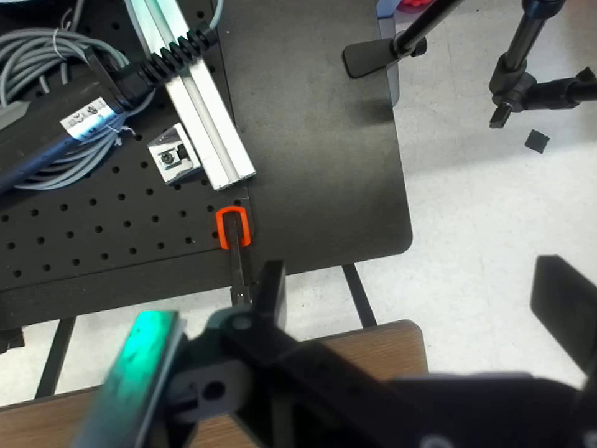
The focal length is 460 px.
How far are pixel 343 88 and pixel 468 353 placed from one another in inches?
40.76

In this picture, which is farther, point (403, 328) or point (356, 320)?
point (356, 320)

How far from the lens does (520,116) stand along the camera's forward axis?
121.5 centimetres

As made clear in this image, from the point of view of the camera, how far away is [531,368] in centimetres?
124.9

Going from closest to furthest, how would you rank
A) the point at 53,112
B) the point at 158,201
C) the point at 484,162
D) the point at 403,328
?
the point at 53,112 → the point at 158,201 → the point at 403,328 → the point at 484,162

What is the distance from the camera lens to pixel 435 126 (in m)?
1.210

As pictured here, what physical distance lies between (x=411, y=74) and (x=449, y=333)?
71.5 centimetres

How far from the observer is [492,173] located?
1219 mm

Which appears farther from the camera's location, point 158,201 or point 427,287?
point 427,287

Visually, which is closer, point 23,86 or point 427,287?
point 23,86

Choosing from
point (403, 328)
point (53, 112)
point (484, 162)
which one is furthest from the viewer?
point (484, 162)

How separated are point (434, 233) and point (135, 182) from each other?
0.947 m

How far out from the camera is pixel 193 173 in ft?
1.413

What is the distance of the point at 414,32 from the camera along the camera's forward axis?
389mm

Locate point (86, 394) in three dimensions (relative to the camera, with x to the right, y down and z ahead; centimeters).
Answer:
(-22.6, 18.3, 50.9)

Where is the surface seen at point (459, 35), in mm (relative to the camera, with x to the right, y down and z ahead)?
(436, -510, 1202)

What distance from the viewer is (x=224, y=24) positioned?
43.1 cm

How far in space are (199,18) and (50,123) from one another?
0.158 meters

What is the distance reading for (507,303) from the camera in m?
1.237

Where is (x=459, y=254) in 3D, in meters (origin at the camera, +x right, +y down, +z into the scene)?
(0.445, 0.085, 1.226)

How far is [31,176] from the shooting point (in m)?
0.413

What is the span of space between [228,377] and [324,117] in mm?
367

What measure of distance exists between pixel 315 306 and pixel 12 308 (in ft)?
2.796
